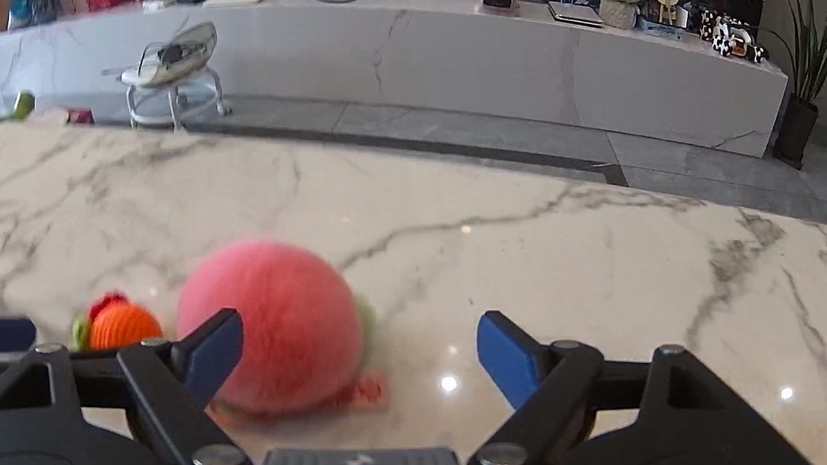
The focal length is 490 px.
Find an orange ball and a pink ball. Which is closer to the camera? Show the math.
Orange ball: pixel (122, 326), depth ≈ 21.5 cm
Pink ball: pixel (274, 322), depth ≈ 18.1 cm
Comparison: 18.1 < 21.5
Closer to the camera: pink ball
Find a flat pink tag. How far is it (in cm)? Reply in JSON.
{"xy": [366, 393], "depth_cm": 22.6}
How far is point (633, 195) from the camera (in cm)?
36.0
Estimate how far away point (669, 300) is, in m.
0.27
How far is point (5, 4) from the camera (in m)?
1.53
